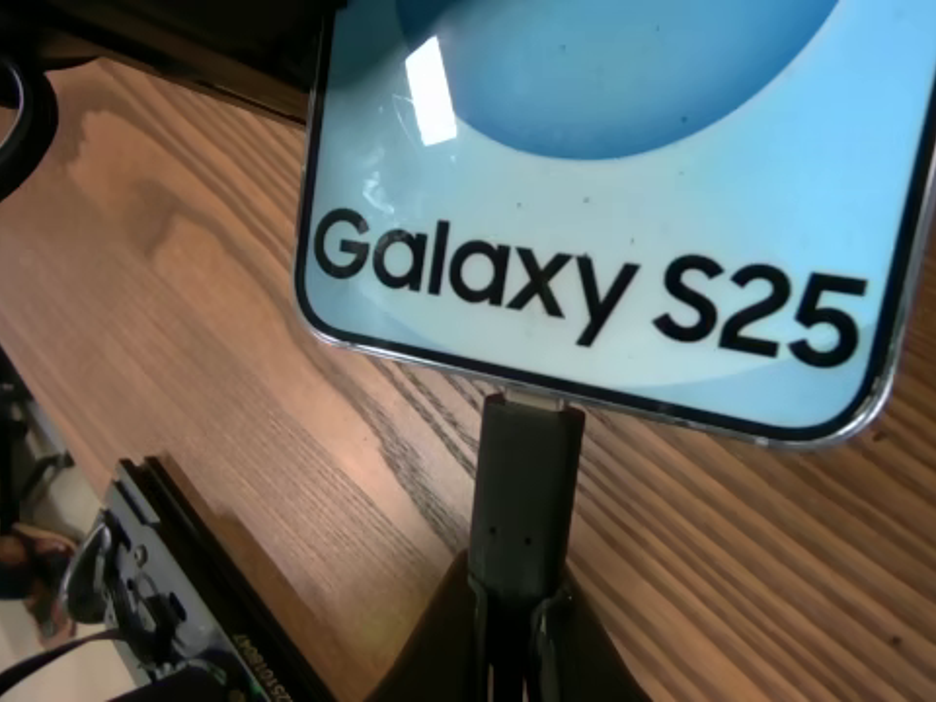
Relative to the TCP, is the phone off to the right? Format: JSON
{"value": true}
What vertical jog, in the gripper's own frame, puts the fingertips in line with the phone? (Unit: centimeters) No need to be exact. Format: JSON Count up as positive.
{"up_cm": 6}
